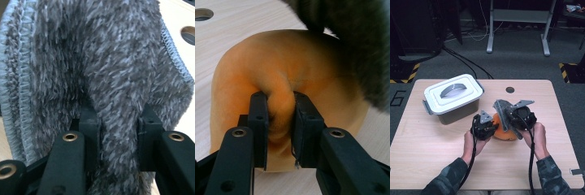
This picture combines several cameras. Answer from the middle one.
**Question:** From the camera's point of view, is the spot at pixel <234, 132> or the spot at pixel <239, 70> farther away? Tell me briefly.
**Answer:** The spot at pixel <239, 70> is farther.

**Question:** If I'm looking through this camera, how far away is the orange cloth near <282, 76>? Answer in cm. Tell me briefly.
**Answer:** 9.4cm or so.

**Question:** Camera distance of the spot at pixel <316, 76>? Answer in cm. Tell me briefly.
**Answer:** 11.5cm, roughly.

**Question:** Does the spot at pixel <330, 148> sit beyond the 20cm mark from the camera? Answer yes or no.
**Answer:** no

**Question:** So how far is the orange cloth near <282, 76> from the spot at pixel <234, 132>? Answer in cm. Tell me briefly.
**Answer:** Estimated: 4.0cm.

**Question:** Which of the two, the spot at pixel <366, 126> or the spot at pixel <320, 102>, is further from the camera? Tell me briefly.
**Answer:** The spot at pixel <366, 126>, by depth.

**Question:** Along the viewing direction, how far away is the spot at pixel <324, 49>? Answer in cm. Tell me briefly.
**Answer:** Somewhere near 11.1cm.

